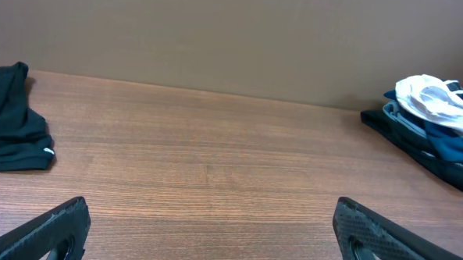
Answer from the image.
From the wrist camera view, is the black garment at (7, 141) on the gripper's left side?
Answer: Yep
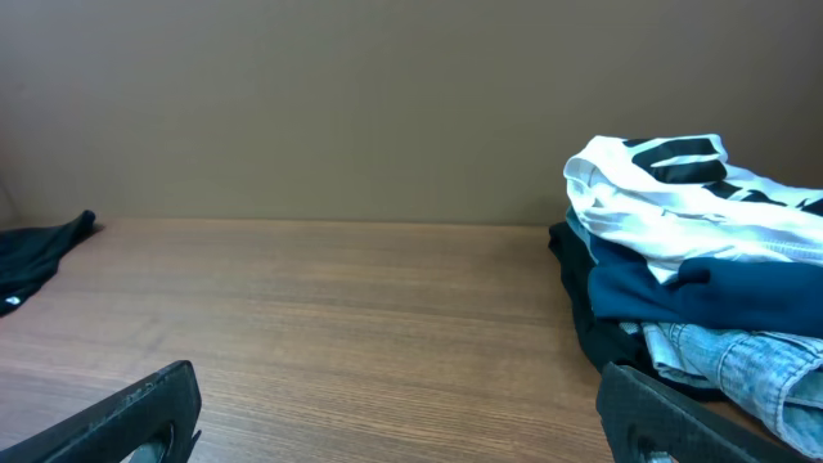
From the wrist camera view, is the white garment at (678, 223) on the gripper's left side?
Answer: Nope
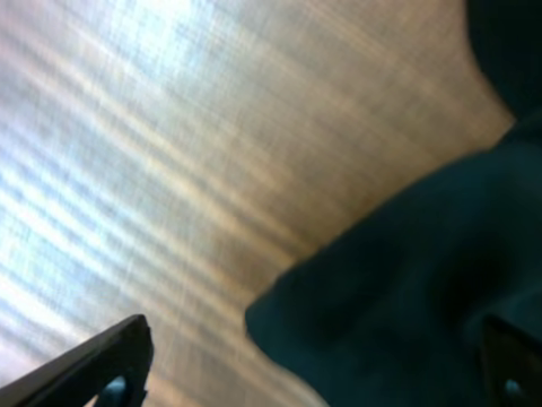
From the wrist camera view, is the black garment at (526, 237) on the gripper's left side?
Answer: Nope
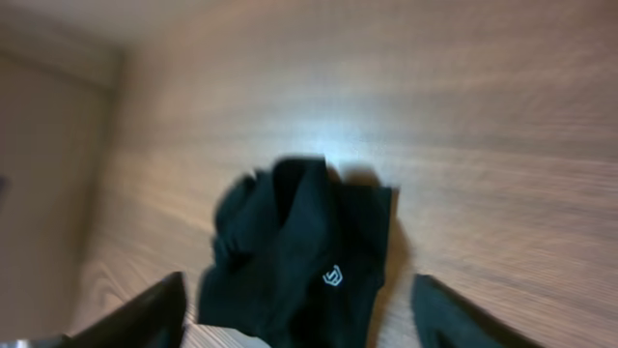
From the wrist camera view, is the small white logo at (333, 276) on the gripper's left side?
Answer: Nope
